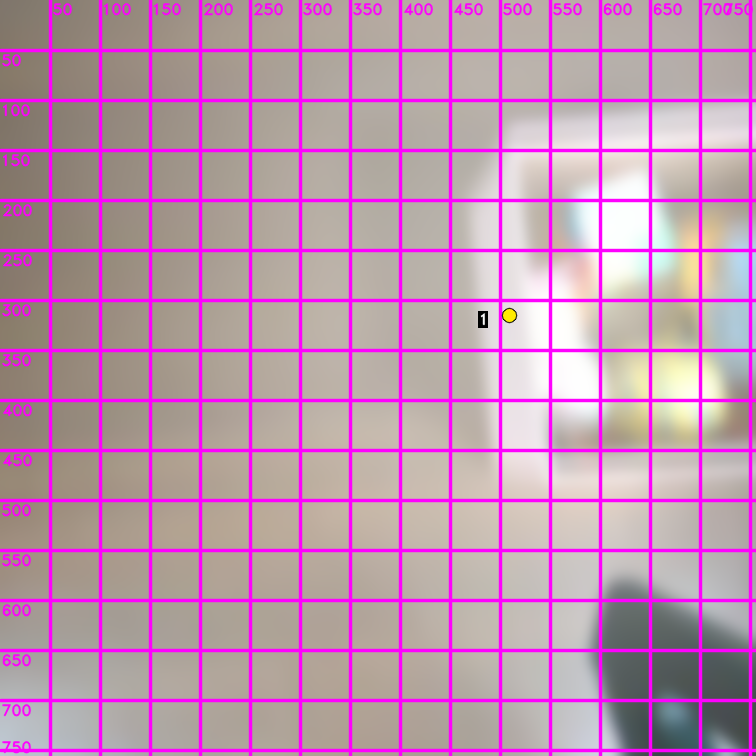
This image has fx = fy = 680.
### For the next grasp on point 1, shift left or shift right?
right

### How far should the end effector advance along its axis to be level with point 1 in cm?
about 30.6 cm

